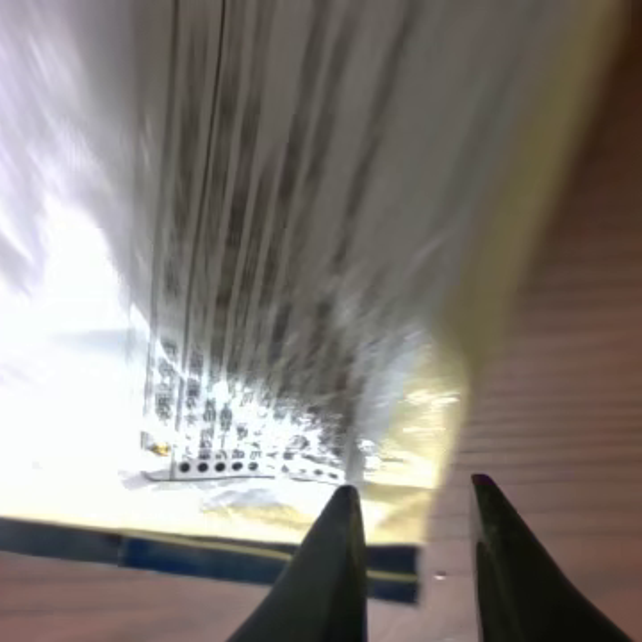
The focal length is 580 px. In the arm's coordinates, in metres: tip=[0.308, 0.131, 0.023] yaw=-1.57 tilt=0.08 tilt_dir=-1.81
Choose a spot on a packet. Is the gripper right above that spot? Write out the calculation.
Packet: pixel (189, 268)
Where the gripper would land: (385, 410)
Error right in the picture: about -0.036 m
Error up in the picture: about 0.035 m
Picture right, in the arm's axes = (cos(yaw), sin(yaw)) = (cos(-1.57), sin(-1.57)) = (0.001, -1.000)
Picture up, in the arm's axes = (-sin(yaw), cos(yaw)) = (1.000, 0.001)
Move = error right * picture right + error up * picture up = -0.036 * (0.001, -1.000) + 0.035 * (1.000, 0.001) = (0.035, 0.036) m
Goal = tip + move = (0.308, 0.131) + (0.035, 0.036) = (0.343, 0.167) m
Distance to move = sqrt(0.035^2 + 0.036^2) = 0.050 m
Lined up (within 0.02 m)? 0.050 >= 0.02, so no
